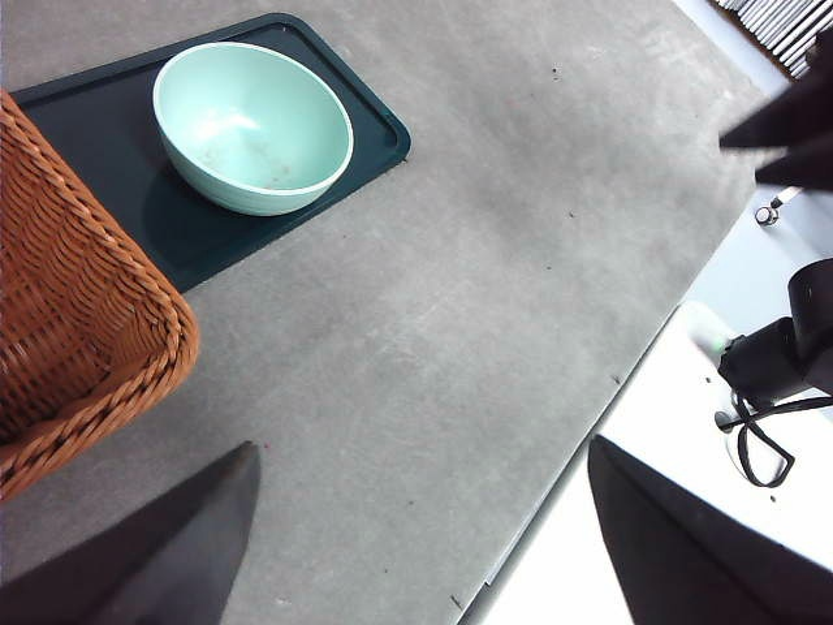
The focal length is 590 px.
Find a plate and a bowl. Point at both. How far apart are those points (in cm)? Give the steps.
Plate: pixel (90, 117), depth ≈ 38.4 cm
Bowl: pixel (253, 126), depth ≈ 42.4 cm
Gap in the image plane ≈ 9.4 cm
Depth gap = 42.4 − 38.4 = 4.0 cm
Distance = √(gap in the image plane² + depth gap²) = √(9.4² + 4.0²) = 10.2 cm
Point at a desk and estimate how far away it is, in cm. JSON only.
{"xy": [457, 300], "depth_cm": 44.4}
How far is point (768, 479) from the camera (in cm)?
48.8
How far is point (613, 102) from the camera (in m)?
0.666
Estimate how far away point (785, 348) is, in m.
0.469
